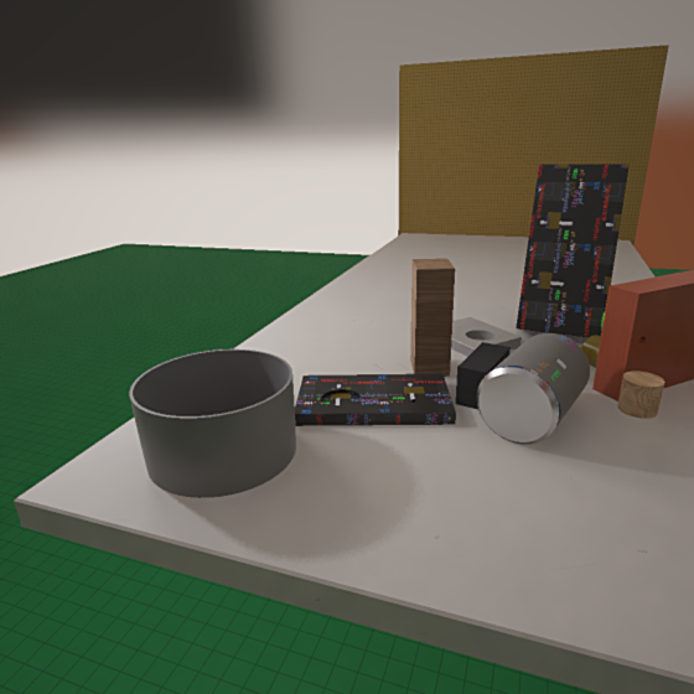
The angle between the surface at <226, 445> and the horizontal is 89°.
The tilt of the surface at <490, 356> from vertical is 89°.
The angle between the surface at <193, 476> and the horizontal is 88°.
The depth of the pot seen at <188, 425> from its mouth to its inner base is 3 in.
